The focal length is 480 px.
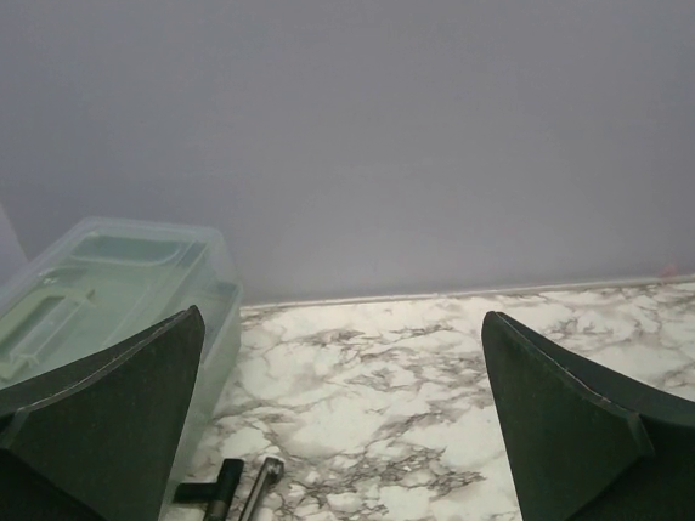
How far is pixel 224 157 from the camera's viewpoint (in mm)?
657

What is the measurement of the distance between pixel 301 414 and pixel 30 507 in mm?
575

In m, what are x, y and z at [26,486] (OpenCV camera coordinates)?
(-0.048, 0.034, 0.072)

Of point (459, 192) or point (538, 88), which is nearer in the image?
point (538, 88)

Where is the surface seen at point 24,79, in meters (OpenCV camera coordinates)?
(-0.384, -0.216, 0.575)

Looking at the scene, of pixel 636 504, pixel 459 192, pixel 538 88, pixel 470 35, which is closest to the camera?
pixel 636 504

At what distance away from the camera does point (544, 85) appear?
0.640 meters

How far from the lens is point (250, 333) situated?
29.43 inches

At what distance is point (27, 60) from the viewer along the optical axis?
22.19 inches

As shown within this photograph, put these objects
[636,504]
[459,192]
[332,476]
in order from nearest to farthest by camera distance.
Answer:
[636,504] → [332,476] → [459,192]

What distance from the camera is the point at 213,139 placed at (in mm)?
641

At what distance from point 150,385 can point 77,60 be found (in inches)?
23.39

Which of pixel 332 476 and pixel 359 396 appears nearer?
pixel 332 476

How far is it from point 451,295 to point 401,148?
285 mm

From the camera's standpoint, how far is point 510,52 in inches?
24.05

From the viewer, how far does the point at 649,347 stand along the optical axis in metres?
0.720

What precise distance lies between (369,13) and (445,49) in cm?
10.6

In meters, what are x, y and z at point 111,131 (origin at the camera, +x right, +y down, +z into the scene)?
(-0.305, -0.167, 0.622)

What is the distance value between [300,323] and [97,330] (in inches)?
13.84

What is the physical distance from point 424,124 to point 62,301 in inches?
19.20

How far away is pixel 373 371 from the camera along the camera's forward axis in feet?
2.247

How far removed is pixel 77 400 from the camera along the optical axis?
0.278 feet

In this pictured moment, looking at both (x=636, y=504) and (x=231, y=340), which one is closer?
(x=636, y=504)
